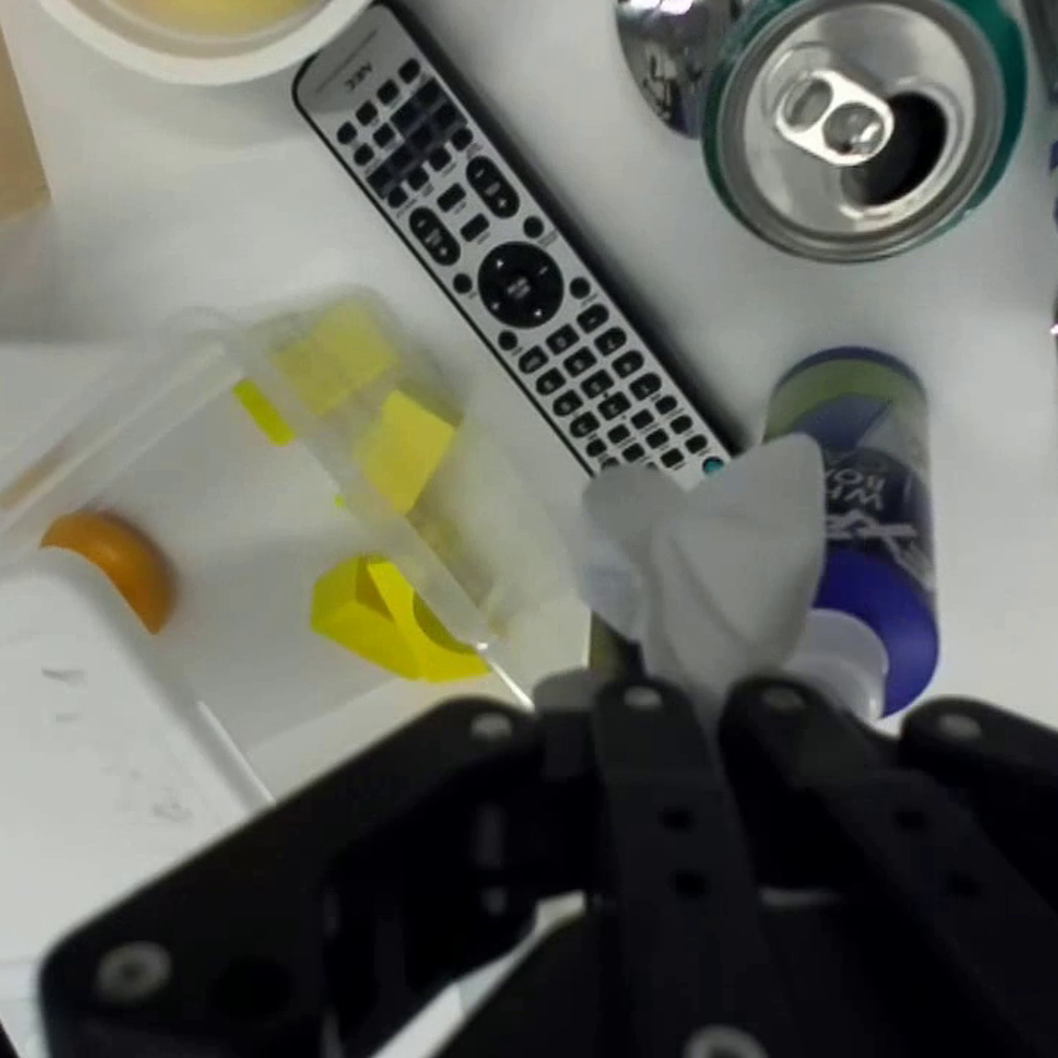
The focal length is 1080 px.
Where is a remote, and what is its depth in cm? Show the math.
Pixel: (391, 112)
Opposite edges: (457, 306), (563, 222)
Size in pixels = √((563 - 457)² + (306 - 222)²) = 135 px
Physical size ≈ 4.7 cm
Depth = focal length × physical size / size in pixels = 1080 × 4.7 / 135 = 37.6 cm
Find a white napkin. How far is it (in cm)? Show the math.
Pixel: (706, 556)
Opposite edges: (589, 604), (822, 563)
Size in pixels = √((822 - 589)² + (604 - 563)²) = 237 px
Physical size ≈ 3.4 cm
Depth = focal length × physical size / size in pixels = 1080 × 3.4 / 237 = 15.5 cm
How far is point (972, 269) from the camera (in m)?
0.330
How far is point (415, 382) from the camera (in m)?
0.408
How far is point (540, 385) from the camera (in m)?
0.374
